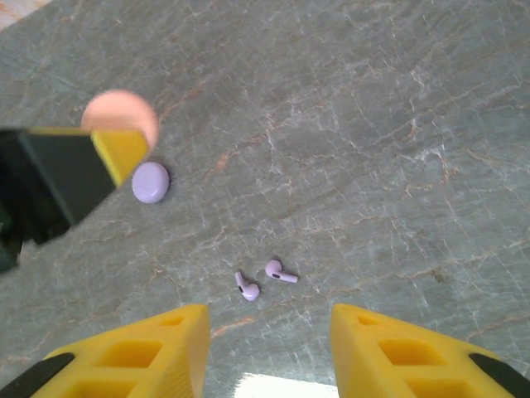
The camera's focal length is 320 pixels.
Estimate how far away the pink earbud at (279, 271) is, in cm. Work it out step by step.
Physical size ≈ 3.2 cm
Opposite edges: (267, 265), (297, 280)
Size in the image = √((297 - 267)² + (280 - 265)²) = 34 px
Distance = focal length × physical size / size in the image = 320 × 3.2 / 34 = 30.1 cm
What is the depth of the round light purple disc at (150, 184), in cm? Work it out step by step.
Physical size ≈ 4.9 cm
Opposite edges: (150, 162), (150, 203)
Size in the image = 203 - 162 = 41 px
Distance = focal length × physical size / size in the image = 320 × 4.9 / 41 = 38.2 cm
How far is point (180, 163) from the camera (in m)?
0.386
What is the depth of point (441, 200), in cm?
26.2
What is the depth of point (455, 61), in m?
0.270
